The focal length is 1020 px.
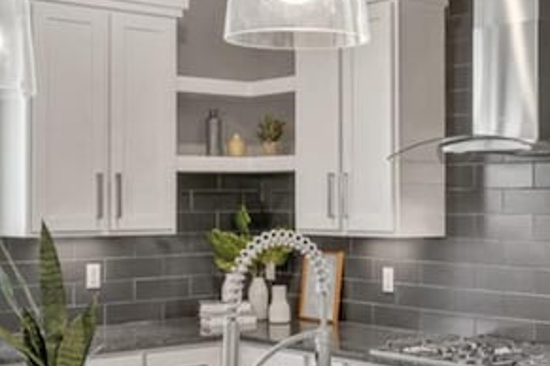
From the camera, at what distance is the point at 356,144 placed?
430cm

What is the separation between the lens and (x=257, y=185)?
17.2ft

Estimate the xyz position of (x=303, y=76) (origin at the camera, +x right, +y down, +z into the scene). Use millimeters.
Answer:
(128, -477, 4555)

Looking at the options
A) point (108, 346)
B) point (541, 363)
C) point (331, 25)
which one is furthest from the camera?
point (108, 346)

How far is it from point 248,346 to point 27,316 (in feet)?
6.81

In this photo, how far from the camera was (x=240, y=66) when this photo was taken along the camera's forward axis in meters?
5.26

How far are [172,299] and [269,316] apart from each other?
0.50 meters

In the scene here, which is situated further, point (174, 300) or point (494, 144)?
point (174, 300)

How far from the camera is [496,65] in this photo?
3.74 metres

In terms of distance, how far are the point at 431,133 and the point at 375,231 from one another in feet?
1.59

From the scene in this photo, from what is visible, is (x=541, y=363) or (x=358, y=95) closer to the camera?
(x=541, y=363)

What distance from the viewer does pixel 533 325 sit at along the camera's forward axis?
3967 mm

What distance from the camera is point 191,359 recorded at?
171 inches

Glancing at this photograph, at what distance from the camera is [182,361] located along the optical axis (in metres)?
4.31

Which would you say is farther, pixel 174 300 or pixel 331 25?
pixel 174 300

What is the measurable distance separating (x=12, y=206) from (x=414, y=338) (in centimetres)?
174

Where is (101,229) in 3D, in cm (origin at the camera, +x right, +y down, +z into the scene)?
(-74, 20, 441)

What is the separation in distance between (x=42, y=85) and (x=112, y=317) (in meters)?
1.16

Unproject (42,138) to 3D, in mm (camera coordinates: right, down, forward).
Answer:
(-942, -180, 4240)

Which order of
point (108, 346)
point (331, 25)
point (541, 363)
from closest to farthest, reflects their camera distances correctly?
point (331, 25) < point (541, 363) < point (108, 346)

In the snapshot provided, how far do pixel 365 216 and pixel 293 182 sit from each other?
87 cm

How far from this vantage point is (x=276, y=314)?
4753 millimetres

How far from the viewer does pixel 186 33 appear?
16.5 feet
